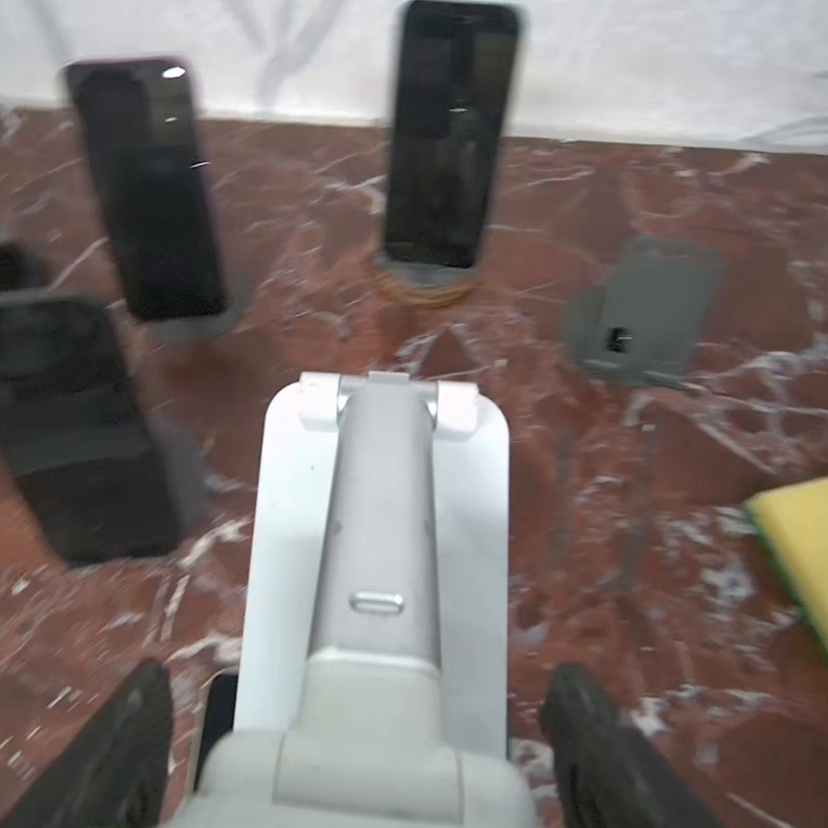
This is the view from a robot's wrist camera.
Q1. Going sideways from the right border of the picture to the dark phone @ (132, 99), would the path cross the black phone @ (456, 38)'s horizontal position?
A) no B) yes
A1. B) yes

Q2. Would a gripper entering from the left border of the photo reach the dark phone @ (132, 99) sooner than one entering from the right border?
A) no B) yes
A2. B) yes

